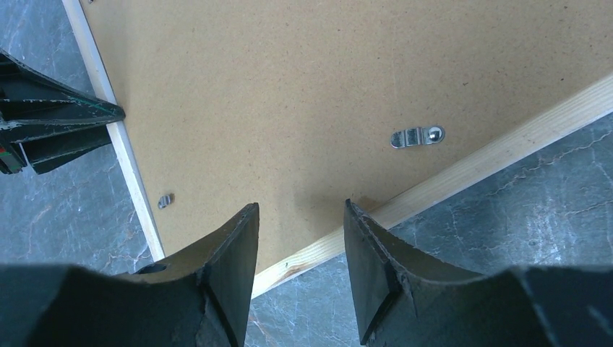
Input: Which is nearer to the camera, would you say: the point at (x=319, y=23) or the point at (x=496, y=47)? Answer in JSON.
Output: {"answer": "point at (x=496, y=47)"}
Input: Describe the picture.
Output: Black gripper fingers are over a brown board edged with pale wood and fitted with small metal clips, on a dark grey surface, with another black gripper-like part at the left edge.
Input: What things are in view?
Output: A brown board with a pale wooden frame, small metal clips, black gripper fingers and a dark grey surface are in view.
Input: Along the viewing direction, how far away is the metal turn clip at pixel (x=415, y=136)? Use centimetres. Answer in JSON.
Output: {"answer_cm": 14.6}
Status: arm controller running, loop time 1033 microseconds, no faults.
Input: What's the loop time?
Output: The loop time is 1033 microseconds.
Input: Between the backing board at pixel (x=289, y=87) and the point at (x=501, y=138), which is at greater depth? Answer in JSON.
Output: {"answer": "backing board at pixel (x=289, y=87)"}
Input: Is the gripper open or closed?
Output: It's open.
